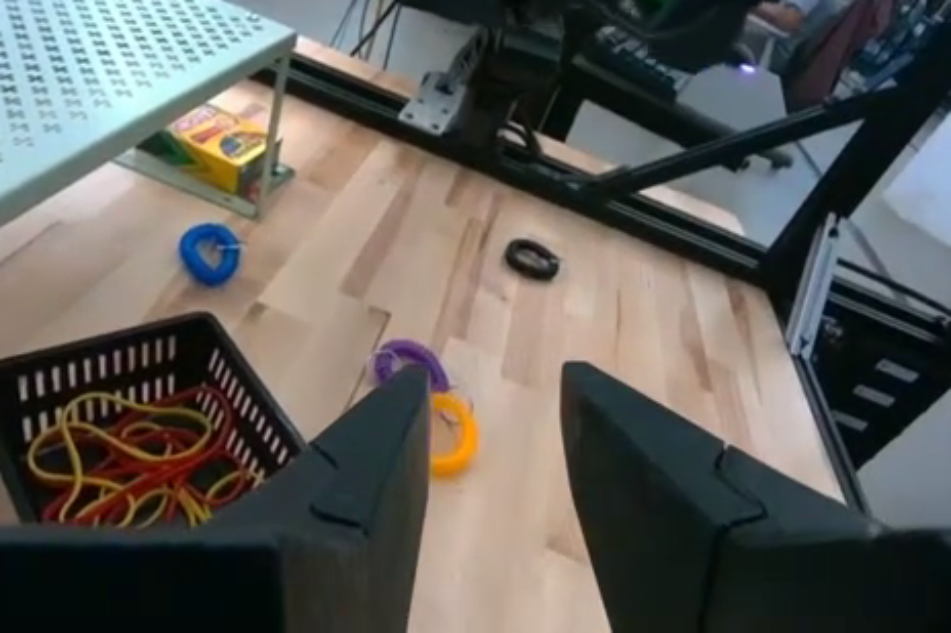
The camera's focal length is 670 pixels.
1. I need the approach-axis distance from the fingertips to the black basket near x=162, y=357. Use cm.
21.1 centimeters
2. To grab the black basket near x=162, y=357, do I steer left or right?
left
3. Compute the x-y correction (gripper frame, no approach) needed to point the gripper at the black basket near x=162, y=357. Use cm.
15.5 centimeters to the left, 10.5 centimeters down
